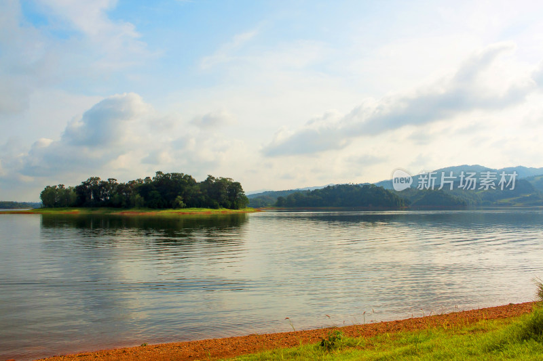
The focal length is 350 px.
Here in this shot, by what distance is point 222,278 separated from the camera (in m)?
23.0

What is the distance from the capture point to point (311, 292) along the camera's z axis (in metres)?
19.6

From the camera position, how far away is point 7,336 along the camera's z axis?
13.2m

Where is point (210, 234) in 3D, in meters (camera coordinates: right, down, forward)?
(-9.25, 8.27, 53.59)

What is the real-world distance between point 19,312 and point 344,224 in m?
67.0

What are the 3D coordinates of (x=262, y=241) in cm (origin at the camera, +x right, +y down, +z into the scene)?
(-117, 780, 4494)

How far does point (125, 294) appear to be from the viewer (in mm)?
19172

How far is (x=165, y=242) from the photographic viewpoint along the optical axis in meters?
43.1

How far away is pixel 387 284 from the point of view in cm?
2195

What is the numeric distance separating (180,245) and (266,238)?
13.5 meters

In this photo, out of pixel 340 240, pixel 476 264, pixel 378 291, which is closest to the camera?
pixel 378 291

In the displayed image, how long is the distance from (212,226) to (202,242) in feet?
96.7

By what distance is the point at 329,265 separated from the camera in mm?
27797

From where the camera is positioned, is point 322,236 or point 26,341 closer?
point 26,341

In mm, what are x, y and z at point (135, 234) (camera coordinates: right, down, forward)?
(-20888, 8230, 54000)

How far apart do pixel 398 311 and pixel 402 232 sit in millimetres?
42961

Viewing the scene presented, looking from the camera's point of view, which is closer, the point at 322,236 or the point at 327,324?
the point at 327,324

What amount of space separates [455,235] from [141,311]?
49376 millimetres

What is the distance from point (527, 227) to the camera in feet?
222

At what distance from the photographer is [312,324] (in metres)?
14.8

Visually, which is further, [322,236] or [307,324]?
[322,236]

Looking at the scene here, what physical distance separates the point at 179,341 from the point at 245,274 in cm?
1165

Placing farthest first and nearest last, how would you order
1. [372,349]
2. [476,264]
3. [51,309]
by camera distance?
[476,264] → [51,309] → [372,349]
